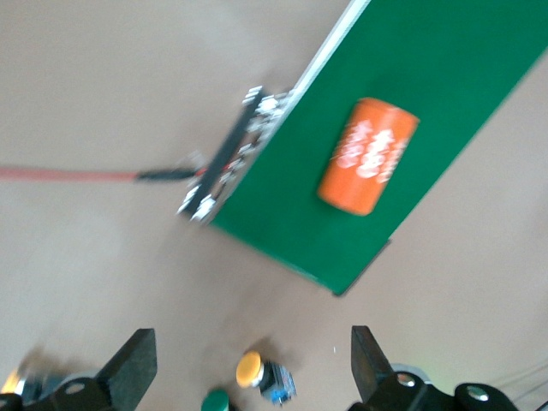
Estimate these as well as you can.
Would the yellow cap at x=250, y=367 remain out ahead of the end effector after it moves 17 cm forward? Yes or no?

Yes.

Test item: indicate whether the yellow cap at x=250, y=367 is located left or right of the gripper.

Left.

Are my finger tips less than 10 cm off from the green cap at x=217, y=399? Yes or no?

No.

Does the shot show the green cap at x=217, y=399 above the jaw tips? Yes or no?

No.

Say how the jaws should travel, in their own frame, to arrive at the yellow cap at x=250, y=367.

2.2 cm to the left, 14.9 cm down and 22.2 cm forward.

